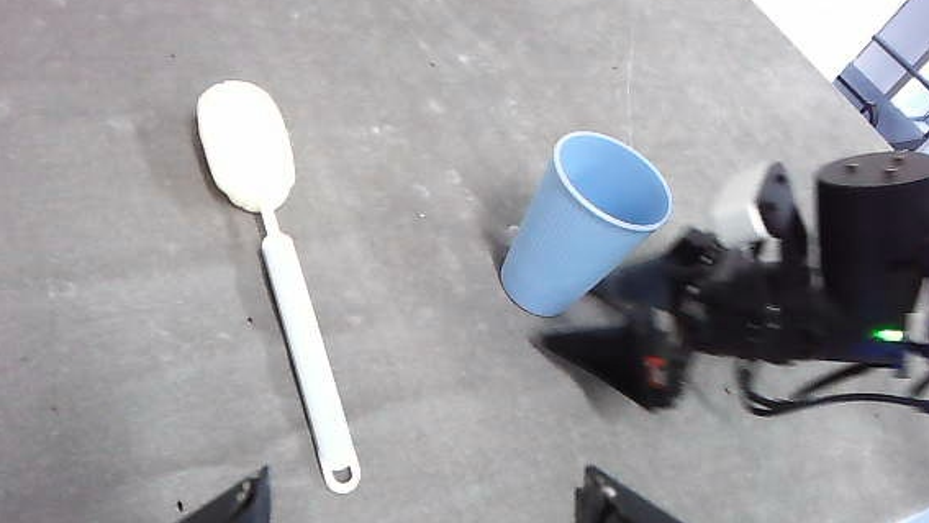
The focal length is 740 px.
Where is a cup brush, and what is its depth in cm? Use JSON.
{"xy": [284, 277], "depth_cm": 43.7}
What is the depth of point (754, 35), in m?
0.95
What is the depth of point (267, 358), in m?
0.42
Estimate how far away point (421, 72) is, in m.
0.64
